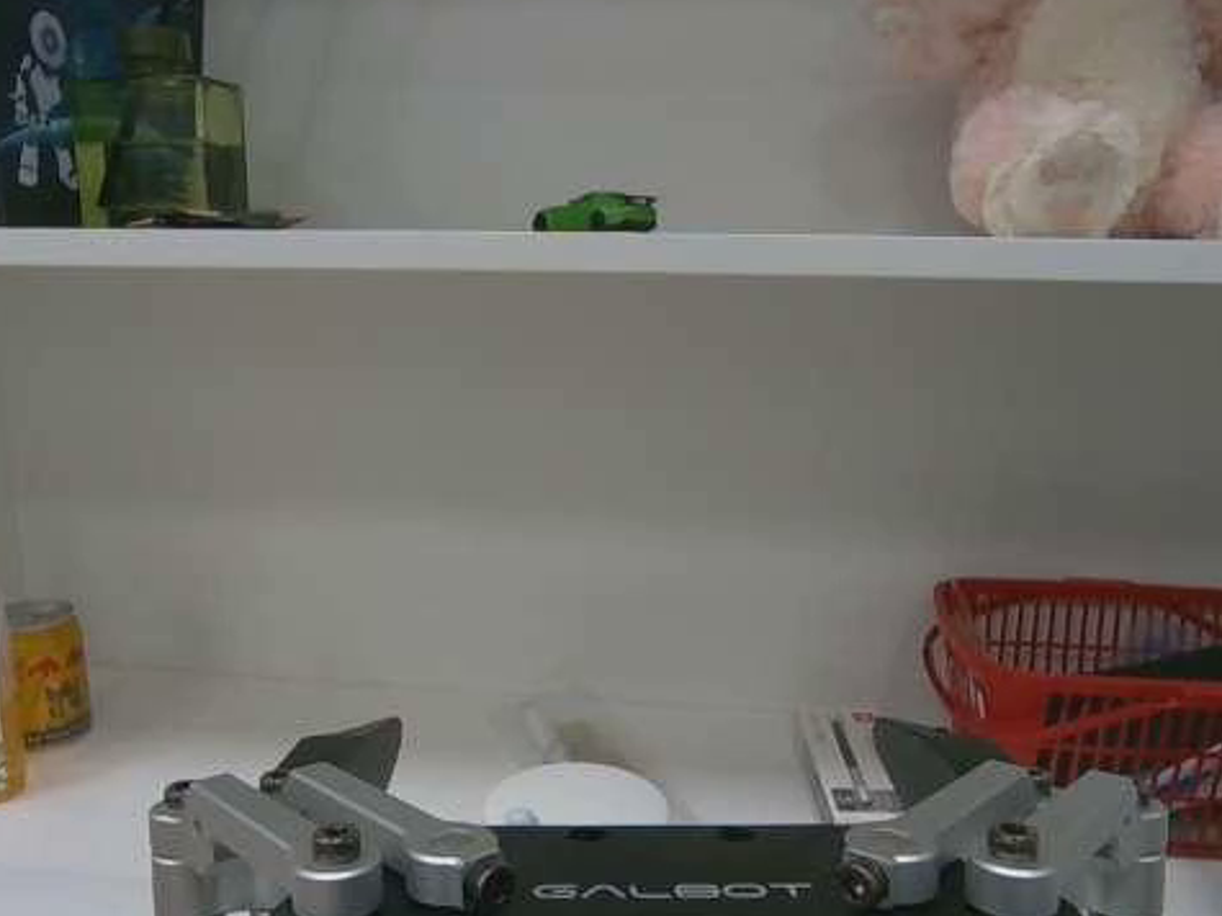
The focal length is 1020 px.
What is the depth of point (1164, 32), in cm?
52.3
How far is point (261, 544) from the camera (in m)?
0.789
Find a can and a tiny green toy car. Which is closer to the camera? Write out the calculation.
Can: pixel (50, 652), depth ≈ 67.9 cm
Tiny green toy car: pixel (598, 209), depth ≈ 56.1 cm
Comparison: 56.1 < 67.9
Answer: tiny green toy car
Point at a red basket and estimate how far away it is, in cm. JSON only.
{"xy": [1102, 631], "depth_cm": 71.0}
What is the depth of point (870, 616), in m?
0.737
